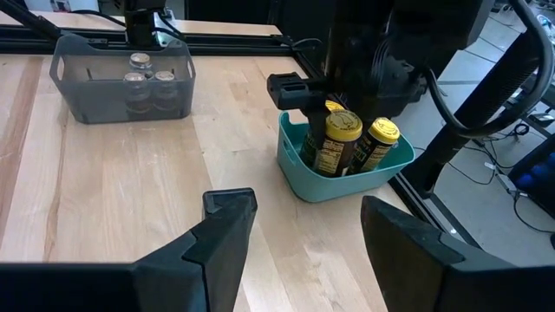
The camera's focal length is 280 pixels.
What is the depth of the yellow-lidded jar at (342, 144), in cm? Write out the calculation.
True size ≈ 4.3 cm
Opposite edges: (324, 139), (355, 148)
Size in the image = sqrt((355 - 324)^2 + (148 - 139)^2) = 32 px
Depth = focal length * true size / size in the image = 280 * 4.3 / 32 = 37.6 cm
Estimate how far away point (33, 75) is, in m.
0.48
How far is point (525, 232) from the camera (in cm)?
172.1
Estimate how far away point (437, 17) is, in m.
0.22
